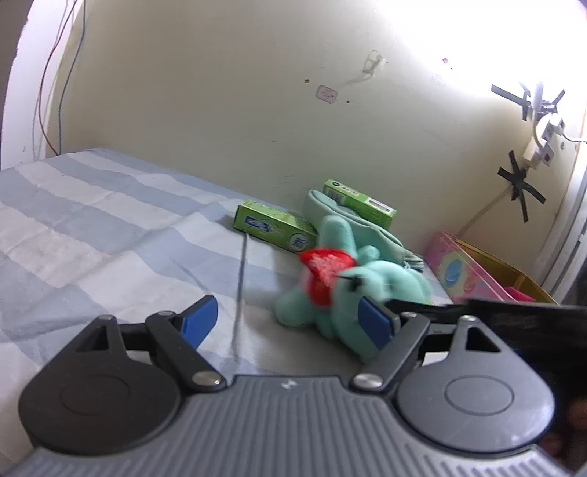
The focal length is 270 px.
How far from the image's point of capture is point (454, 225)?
0.50m

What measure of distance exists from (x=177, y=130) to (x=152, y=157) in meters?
0.07

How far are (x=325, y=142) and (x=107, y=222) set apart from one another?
1.141 ft

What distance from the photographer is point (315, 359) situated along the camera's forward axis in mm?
175

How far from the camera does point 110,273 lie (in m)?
0.17

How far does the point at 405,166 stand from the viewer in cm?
44.9

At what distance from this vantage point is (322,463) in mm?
37

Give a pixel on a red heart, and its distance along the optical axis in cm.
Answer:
(325,272), 18.2 cm

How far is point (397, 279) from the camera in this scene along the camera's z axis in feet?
0.58

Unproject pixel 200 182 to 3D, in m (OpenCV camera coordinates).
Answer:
(-0.142, -0.091, 0.435)

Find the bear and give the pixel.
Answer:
(367, 290)

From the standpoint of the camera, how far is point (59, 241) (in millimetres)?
172

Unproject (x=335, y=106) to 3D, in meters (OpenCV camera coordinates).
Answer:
(0.082, -0.215, 0.410)

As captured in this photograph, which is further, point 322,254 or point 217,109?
point 217,109

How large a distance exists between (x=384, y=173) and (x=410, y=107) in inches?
5.19

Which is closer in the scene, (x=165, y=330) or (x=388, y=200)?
(x=165, y=330)

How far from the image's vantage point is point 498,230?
50.4 centimetres

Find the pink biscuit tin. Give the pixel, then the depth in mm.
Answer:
(477,272), 308 mm

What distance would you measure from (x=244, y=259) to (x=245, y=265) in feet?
0.03

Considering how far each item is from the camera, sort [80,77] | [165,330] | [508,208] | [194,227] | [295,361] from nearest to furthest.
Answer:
[165,330], [295,361], [194,227], [80,77], [508,208]
